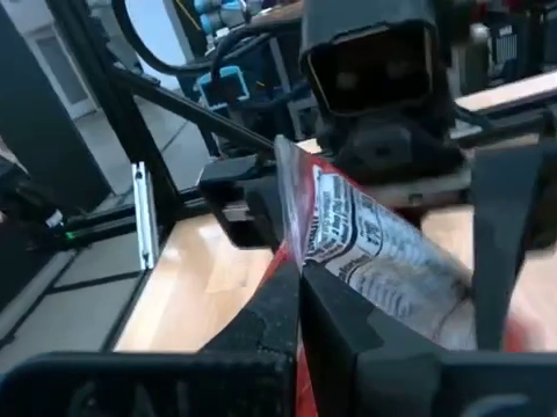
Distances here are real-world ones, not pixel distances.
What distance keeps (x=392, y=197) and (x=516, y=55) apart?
2.603 m

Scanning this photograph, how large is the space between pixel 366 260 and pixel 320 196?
0.084 ft

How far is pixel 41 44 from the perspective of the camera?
303.5 cm

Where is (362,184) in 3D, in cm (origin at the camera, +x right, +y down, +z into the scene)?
(4.0, -1.1, 18.4)

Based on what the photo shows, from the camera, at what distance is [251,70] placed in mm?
2251

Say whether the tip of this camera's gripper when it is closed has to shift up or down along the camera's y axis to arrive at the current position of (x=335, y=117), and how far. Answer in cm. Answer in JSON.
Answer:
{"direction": "up", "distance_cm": 6.1}

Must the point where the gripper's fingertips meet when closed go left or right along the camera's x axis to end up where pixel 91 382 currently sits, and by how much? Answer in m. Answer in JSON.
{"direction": "left", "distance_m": 0.022}

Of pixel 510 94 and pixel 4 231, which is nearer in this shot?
pixel 510 94

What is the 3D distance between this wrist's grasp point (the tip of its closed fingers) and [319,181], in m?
0.035

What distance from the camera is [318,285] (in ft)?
0.283

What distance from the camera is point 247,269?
0.406 meters

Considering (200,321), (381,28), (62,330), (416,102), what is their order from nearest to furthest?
(381,28), (416,102), (200,321), (62,330)

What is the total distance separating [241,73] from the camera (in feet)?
7.175

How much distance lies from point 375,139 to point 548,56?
108.11 inches

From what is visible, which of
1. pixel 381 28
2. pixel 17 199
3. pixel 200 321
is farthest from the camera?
pixel 17 199

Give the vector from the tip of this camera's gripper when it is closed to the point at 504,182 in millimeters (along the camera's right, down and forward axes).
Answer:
(77, -28, 30)

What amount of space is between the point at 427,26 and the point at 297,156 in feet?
0.232

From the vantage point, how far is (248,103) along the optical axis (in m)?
2.304

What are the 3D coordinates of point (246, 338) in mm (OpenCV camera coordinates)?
(-5, 21, 61)

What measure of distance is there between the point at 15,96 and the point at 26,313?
5.171 ft

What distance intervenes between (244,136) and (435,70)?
1.199 ft

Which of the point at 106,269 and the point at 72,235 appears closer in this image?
the point at 72,235

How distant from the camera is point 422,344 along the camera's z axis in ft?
0.203

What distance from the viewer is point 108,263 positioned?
2268 mm

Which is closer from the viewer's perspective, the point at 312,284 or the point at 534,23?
the point at 312,284

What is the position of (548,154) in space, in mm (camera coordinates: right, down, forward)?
(101, -20, 146)

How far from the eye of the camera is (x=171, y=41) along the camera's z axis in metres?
3.658
